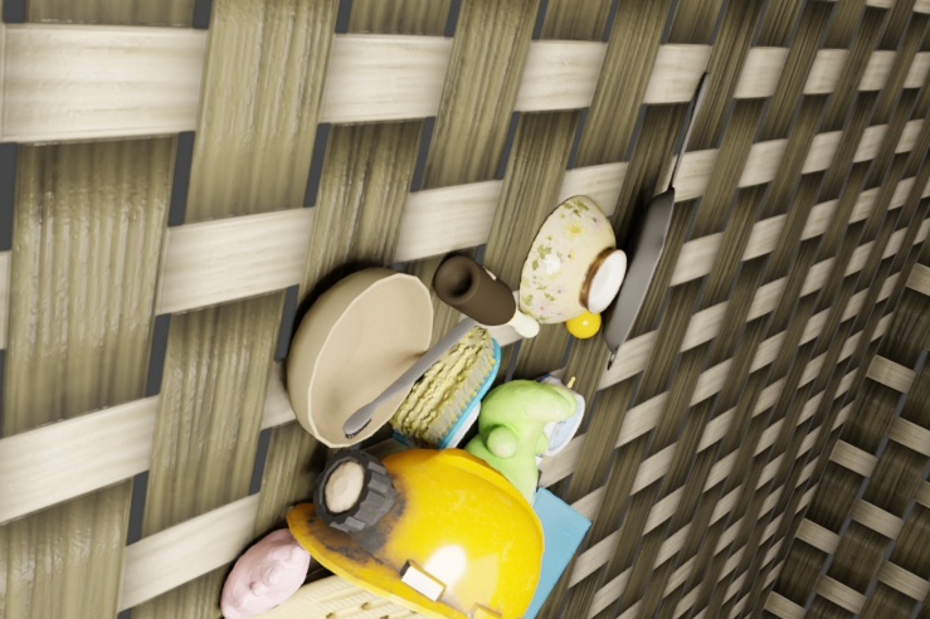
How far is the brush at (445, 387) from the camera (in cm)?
110.9
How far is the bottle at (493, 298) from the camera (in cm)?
110.6
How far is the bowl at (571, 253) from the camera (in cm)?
120.7
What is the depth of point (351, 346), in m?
0.907
